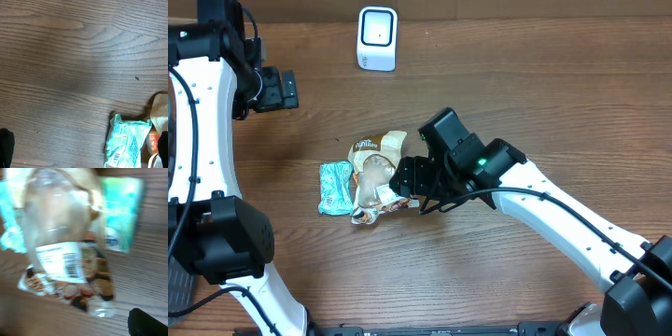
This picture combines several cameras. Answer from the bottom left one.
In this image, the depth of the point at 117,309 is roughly 23.1 centimeters.
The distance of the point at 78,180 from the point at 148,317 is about 13.1 centimeters.
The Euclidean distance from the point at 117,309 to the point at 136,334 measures 14.7 centimeters.
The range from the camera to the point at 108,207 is 17.5 centimeters.
